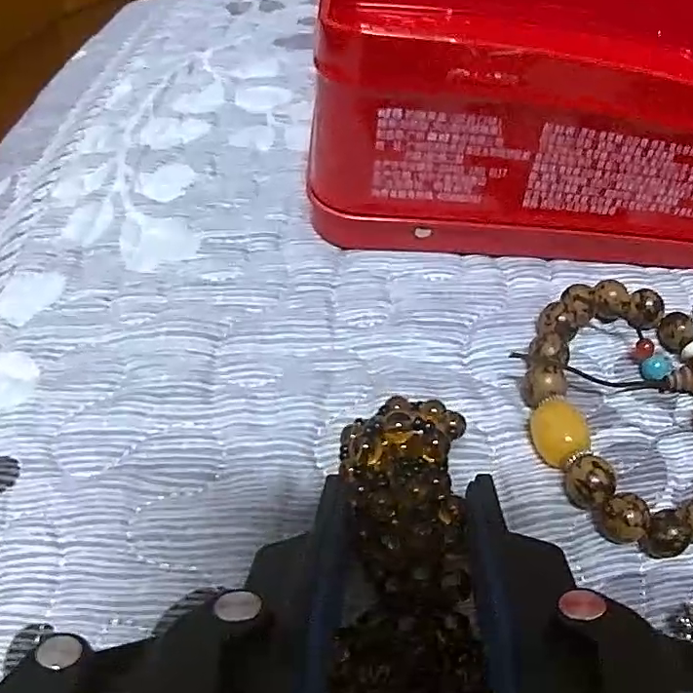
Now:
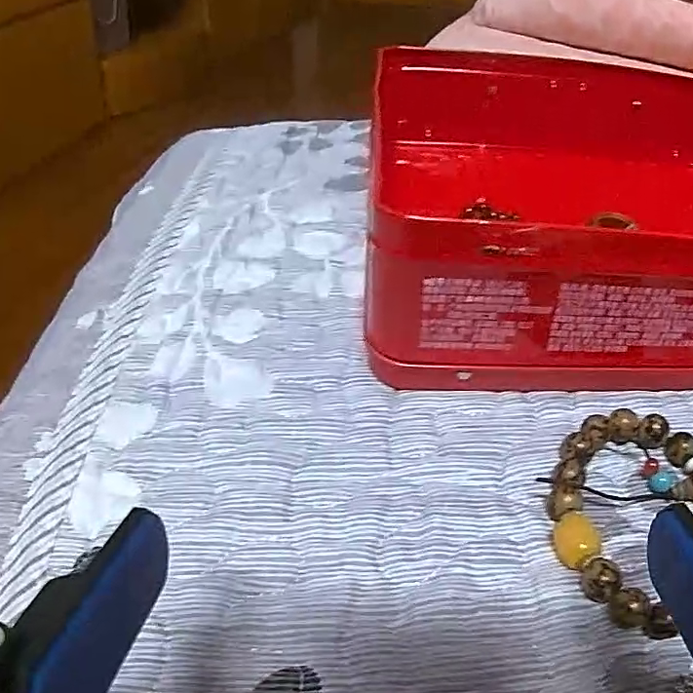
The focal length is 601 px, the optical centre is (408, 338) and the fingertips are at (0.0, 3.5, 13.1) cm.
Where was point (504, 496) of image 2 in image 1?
[470, 375]
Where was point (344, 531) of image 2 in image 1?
[275, 416]
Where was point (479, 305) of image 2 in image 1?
[442, 145]
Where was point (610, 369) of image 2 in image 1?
[594, 236]
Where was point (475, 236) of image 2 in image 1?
[441, 58]
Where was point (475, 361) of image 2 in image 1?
[436, 214]
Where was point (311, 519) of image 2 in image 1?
[235, 400]
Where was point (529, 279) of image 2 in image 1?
[504, 115]
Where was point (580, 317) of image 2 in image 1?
[563, 167]
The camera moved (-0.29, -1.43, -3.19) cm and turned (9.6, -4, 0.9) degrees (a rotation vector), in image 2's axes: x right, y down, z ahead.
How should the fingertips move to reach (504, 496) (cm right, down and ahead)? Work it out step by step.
Same point in image 1: (470, 375)
Lens distortion: too large to triangulate
Depth by eye ≈ 18.2 cm
Right of the camera = (x - centre x) * depth / focal length = (504 - 408) * 18.2 / 601 = 2.9 cm
Down from the camera = (y - centre y) * depth / focal length = (496 - 338) * 18.2 / 601 = 4.8 cm
Offset = (right, down, depth) - fingertips = (2.9, 4.8, 18.2) - (0.0, 3.5, 13.1) = (2.9, 1.3, 5.1) cm
Is that point where the fingertips would close? no
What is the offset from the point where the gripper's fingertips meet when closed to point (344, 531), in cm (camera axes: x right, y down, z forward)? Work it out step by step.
Same point in image 1: (275, 416)
Lens distortion: small
Without the rotation = (275, 416) rotated by (-9.6, 4, -0.9) degrees = (317, 522)
Disparity in x = 317 - 344 = -27 px
Pixels from centre = 317 - 408 = -91 px
Depth = (focal length * move right - pixels from centre * move ahead) / disparity = (601 * (-0.29) - (-91) * (-3.19)) / (-27) = (-174.29 - 290.29) / (-27) = -464.58 / (-27) = 17.2 cm
Right of the camera ≈ -1.9 cm
Down from the camera ≈ 5.7 cm
Offset = (right, down, depth) - fingertips = (-1.9, 5.7, 17.2) - (0.0, 3.5, 13.1) = (-1.9, 2.2, 4.1) cm
Is that point where the fingertips would close? no
